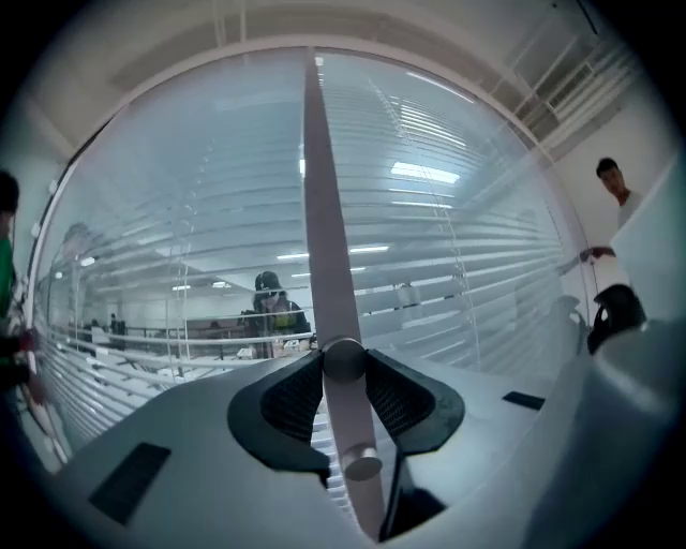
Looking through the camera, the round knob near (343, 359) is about 0.098 metres away.
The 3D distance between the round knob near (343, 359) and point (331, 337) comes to 0.017 metres.
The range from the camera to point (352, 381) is 0.098 metres.
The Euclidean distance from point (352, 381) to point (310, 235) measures 0.107 metres.
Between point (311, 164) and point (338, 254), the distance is 0.087 metres.
